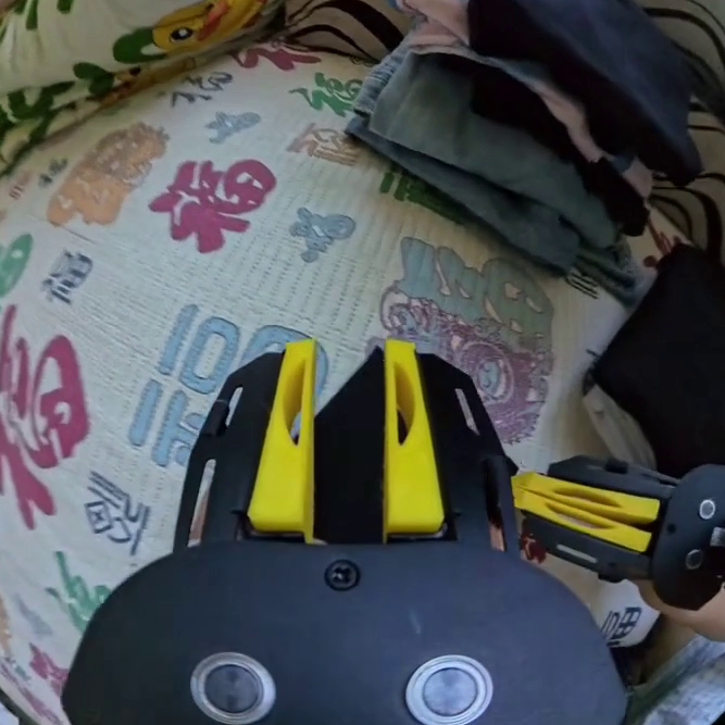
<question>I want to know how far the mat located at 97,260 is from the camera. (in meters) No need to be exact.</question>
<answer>Somewhere near 0.23 m.</answer>
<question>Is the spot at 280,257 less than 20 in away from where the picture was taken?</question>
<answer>Yep.</answer>
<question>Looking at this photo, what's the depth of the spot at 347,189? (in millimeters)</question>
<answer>The spot at 347,189 sits about 278 mm away.</answer>
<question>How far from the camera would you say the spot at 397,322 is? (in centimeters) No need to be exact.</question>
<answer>Approximately 25 cm.</answer>
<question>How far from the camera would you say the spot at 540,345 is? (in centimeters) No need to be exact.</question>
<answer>About 26 cm.</answer>
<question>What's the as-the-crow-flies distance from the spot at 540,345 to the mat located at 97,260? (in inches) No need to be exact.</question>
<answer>They're about 18 in apart.</answer>
